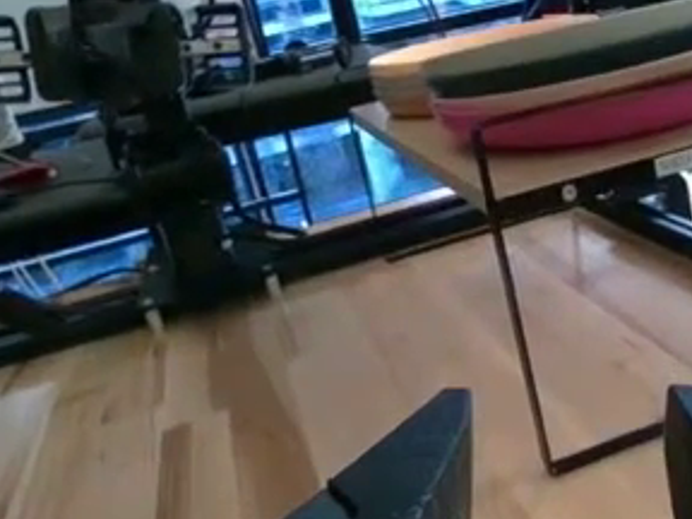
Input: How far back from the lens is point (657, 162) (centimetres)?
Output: 35 centimetres.
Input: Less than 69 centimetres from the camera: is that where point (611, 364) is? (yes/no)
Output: Yes.
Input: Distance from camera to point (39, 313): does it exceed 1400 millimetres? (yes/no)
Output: No.
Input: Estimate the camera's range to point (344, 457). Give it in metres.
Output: 0.45 metres.
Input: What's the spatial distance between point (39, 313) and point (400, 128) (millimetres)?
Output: 377 millimetres.
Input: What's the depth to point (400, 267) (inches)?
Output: 29 inches.
